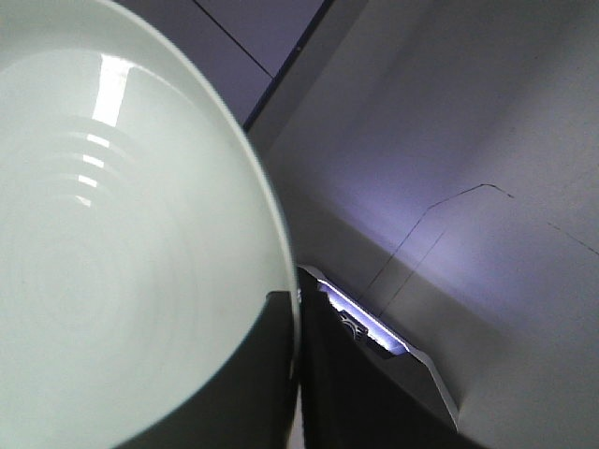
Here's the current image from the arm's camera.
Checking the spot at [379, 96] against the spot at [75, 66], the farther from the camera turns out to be the spot at [379, 96].
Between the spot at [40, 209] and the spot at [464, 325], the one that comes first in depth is the spot at [40, 209].
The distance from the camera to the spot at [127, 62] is 5.6 inches.
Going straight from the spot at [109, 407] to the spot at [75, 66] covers 4.3 inches.
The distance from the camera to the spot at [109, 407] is 6.0 inches.
